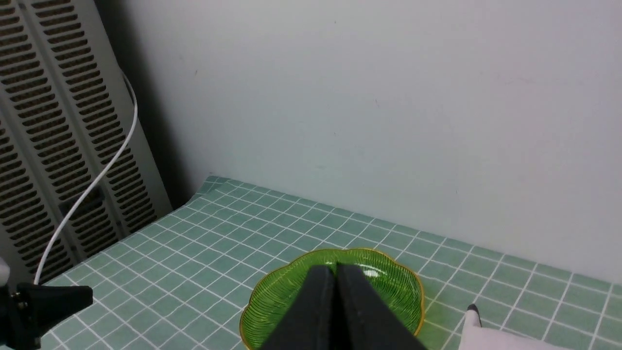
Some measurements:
### The spot at [501, 255] and the grey louvred panel at [53, 146]: which is further from the camera? Tell me briefly.
The grey louvred panel at [53, 146].

### Taking the spot at [448, 86] as the reference, how far behind it is the spot at [215, 190] in depth? Report lengths in cm. Tell me briefly.
45.8 cm behind.

### Is the spot at [519, 62] farther from the camera than the spot at [68, 146], or is it the other way around? Tell me briefly.
It would be the spot at [68, 146].

### How far does the grey louvred panel at [53, 146] sit from the spot at [316, 29]? Report lengths in cm. Tell me briefly.
Estimated: 60.6 cm.

### Tell me the distance from the viewpoint to the spot at [316, 29]. Report lengths in cm. Tell me briefly.
Its depth is about 71.0 cm.

### Estimate how far from the lens the spot at [398, 109] is. Report lengths in cm. Tell me briefly.
Approximately 69.1 cm.

### Give the 3D distance separating the spot at [215, 190] and the spot at [448, 86]. Report lengths in cm. Tell me briefly.
It comes to 65.2 cm.

